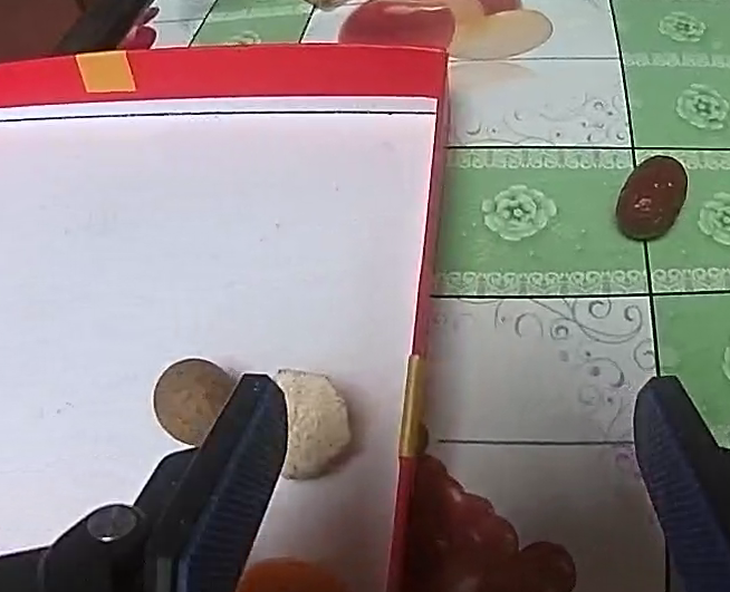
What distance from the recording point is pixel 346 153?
229 millimetres

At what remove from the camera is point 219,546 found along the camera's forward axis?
87 mm

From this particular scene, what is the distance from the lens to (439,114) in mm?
196

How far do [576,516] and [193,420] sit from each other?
95mm

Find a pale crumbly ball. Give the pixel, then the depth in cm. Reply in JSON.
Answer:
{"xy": [315, 421], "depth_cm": 16.0}

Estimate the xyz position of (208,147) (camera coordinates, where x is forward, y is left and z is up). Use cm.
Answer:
(24.0, 5.7, 5.2)

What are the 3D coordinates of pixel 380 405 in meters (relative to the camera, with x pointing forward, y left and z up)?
(0.176, -0.003, -0.028)

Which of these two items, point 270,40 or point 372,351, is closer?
point 372,351

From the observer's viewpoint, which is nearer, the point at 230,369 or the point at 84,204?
the point at 230,369

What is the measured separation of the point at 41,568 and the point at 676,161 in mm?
190

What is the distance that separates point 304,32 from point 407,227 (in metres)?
0.131

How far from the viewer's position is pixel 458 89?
244mm

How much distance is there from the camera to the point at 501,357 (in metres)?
0.182

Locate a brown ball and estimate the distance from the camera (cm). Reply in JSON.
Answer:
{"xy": [186, 399], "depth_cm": 16.5}

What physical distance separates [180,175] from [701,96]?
18.9 cm

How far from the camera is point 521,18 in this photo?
262mm

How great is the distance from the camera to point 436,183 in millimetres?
186

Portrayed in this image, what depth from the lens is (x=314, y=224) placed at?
213 mm

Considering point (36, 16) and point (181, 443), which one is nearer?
point (181, 443)
